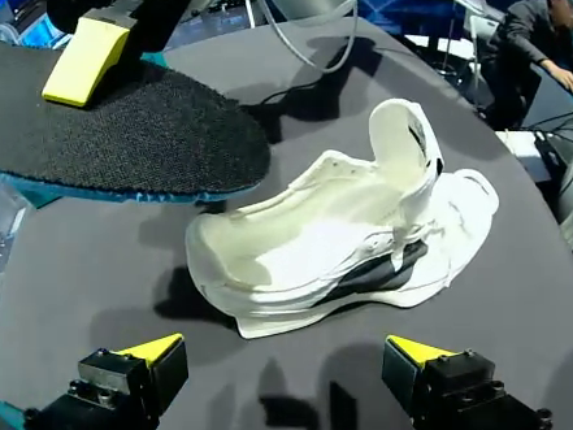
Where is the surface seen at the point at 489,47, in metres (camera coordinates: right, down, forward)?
(1.089, -0.974, 0.994)

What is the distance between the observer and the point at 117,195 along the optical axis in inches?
2.89

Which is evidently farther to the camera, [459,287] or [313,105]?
[313,105]

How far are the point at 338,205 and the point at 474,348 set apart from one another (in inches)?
7.60

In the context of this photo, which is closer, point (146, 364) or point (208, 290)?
point (146, 364)

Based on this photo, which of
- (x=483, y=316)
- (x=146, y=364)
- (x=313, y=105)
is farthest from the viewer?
(x=313, y=105)

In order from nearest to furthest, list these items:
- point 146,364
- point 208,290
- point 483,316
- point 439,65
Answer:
1. point 146,364
2. point 208,290
3. point 483,316
4. point 439,65

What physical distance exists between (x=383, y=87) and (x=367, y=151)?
19.2cm

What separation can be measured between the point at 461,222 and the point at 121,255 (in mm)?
384

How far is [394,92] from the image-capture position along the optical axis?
43.5 centimetres

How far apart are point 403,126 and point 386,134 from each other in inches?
0.59

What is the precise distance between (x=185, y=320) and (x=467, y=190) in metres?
0.308

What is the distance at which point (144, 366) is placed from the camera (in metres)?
0.067

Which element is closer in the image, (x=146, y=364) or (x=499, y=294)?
(x=146, y=364)

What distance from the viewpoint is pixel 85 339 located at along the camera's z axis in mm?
247

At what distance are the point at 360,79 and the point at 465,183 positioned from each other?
333 millimetres

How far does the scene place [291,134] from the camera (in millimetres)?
389

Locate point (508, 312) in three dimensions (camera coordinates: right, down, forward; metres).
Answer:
(0.233, 0.096, 0.205)

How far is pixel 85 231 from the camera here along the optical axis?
0.345 meters

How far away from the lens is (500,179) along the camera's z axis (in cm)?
30.1

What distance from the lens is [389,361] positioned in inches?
3.88

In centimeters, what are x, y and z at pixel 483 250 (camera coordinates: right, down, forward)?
(22.1, 3.4, 24.9)

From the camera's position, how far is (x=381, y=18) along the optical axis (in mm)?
1852
